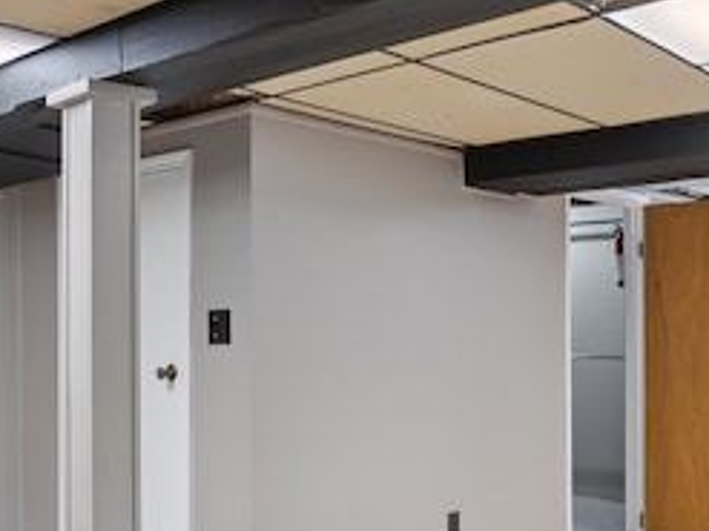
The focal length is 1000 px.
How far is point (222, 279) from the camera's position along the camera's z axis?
4.04 meters

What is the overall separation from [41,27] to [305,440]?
1901 mm

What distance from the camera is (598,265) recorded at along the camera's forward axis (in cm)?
803

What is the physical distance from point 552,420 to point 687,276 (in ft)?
4.74

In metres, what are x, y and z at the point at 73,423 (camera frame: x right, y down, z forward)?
(-0.91, 0.51, 3.19)

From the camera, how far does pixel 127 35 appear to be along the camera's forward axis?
302 centimetres

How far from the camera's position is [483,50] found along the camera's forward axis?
3.19m

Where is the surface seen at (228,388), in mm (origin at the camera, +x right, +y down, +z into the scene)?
(-507, 500, 3995)

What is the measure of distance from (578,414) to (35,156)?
5.11 meters

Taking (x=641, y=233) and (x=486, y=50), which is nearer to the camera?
(x=486, y=50)

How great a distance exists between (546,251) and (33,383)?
112 inches

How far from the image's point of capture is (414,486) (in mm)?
4569

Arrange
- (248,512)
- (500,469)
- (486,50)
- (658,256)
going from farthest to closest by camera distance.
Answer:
(658,256) → (500,469) → (248,512) → (486,50)

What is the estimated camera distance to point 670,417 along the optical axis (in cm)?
623

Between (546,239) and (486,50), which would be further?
(546,239)

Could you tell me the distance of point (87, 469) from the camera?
10.3 feet

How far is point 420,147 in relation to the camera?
4.71m

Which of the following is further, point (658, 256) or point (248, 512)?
point (658, 256)

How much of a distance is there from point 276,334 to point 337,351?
1.14 ft

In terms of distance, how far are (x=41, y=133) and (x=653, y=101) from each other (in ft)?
7.77

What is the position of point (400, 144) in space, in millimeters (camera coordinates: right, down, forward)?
(209, -542, 4607)

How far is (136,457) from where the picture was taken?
10.6 feet

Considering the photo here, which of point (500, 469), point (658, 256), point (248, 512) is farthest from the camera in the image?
point (658, 256)
